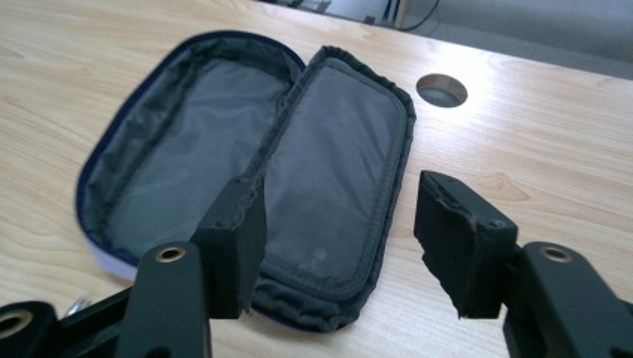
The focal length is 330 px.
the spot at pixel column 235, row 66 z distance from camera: 30.9 cm
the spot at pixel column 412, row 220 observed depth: 23.8 cm
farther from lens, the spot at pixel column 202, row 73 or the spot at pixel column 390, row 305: the spot at pixel column 202, row 73
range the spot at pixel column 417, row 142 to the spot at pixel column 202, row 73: 20.5 cm
